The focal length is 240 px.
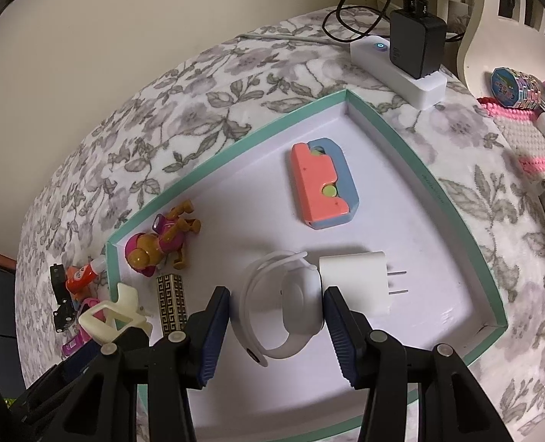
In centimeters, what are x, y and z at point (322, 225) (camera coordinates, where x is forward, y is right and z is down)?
(16.5, 3.6, 0.3)

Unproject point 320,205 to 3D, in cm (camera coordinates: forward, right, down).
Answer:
(15.8, 3.3, -1.0)

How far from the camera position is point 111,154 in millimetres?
324

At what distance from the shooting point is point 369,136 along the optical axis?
0.186 metres

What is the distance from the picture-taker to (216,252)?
0.194 m

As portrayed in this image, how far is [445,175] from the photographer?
6.15 inches

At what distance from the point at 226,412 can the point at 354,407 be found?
4.11 inches

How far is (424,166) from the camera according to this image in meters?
0.137

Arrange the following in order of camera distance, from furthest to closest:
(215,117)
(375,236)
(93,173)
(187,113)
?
(93,173) → (187,113) → (215,117) → (375,236)

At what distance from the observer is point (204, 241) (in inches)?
7.96

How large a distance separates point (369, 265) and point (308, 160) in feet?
0.296

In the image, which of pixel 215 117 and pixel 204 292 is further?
pixel 215 117

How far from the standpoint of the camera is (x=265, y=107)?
23.7 centimetres

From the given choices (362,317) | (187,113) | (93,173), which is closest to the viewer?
(362,317)

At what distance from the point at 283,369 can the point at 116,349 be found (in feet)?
0.411

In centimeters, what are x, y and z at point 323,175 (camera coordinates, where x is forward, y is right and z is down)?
(16.5, 3.7, -3.3)

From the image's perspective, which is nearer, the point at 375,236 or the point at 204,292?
the point at 375,236

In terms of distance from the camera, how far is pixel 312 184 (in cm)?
16.5

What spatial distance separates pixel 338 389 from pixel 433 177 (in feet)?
0.537

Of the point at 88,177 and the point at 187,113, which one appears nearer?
the point at 187,113

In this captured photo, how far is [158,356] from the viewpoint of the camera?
0.203ft

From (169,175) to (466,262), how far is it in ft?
0.976

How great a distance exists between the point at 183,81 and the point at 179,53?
0.332 feet
